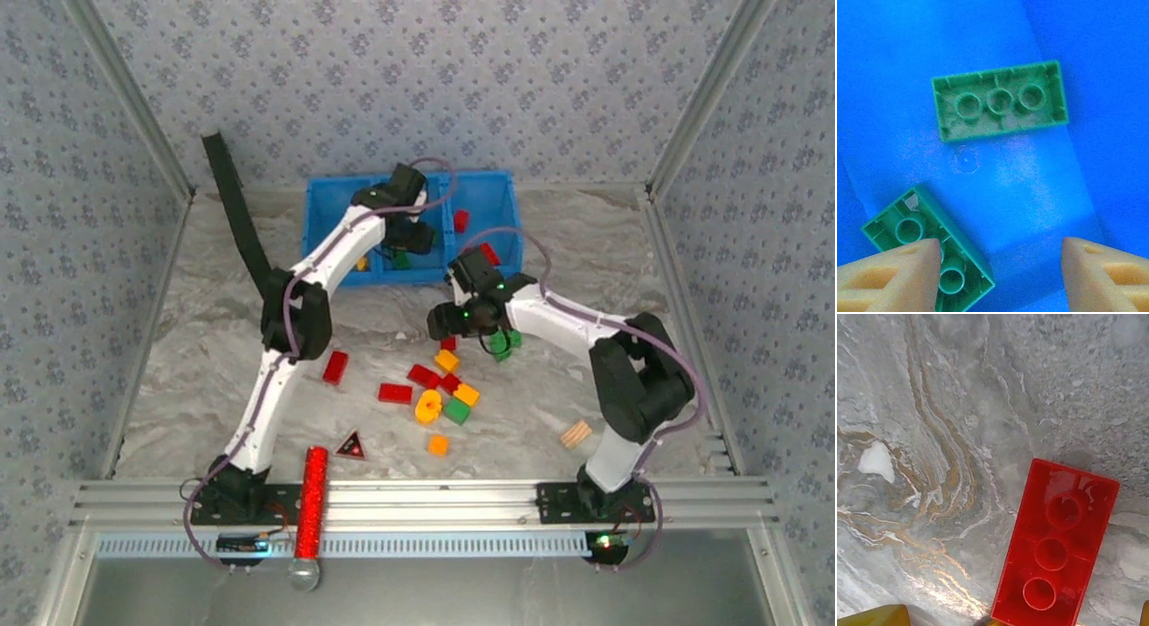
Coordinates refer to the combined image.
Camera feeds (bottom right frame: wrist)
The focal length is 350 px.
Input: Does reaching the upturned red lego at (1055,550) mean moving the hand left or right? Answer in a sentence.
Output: Compared with the jaws, the upturned red lego at (1055,550) is off to the right.
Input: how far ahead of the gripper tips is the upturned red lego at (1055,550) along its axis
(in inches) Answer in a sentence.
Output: The approach-axis offset between the TCP and the upturned red lego at (1055,550) is 1.4 inches.
